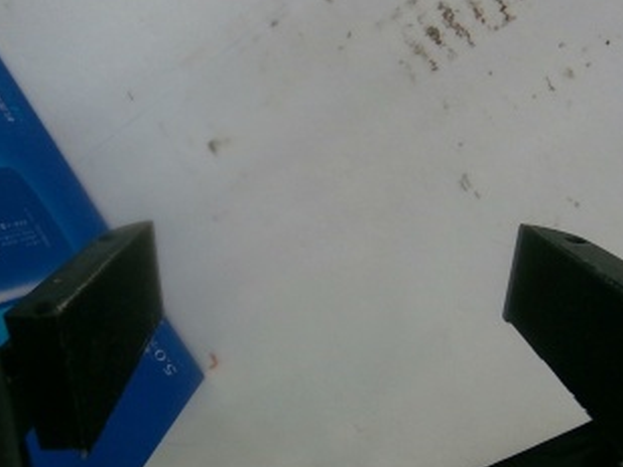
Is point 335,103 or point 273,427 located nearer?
point 335,103

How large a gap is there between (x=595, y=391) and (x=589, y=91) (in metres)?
0.21

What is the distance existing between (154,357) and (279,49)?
0.19 m

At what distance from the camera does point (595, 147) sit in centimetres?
24.0

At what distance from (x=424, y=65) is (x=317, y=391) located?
20.3 centimetres

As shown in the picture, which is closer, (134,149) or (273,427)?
(134,149)

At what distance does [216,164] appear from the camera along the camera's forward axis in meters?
0.26

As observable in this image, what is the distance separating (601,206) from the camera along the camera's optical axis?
0.804 feet

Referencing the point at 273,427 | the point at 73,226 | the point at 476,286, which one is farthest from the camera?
the point at 273,427

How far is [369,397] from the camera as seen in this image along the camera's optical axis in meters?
0.28

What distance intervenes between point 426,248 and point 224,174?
0.12m

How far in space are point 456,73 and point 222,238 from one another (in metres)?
0.16

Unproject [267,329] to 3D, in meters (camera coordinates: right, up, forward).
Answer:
(-0.028, -0.060, 0.272)

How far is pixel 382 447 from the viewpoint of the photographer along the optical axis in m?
0.28

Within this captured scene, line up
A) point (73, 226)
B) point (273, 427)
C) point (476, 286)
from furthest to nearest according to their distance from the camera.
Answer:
point (273, 427)
point (476, 286)
point (73, 226)

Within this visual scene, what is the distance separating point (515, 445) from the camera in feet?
0.90

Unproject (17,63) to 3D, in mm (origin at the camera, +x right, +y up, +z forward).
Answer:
(-179, 103, 254)

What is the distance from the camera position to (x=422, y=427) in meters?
0.28

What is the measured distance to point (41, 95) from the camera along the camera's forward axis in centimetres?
25.7

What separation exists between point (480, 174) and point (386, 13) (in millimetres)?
101

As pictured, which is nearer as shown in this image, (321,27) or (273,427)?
(321,27)

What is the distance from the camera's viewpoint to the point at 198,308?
0.896 feet

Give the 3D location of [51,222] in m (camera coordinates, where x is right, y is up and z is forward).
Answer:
(-0.136, 0.006, 0.222)
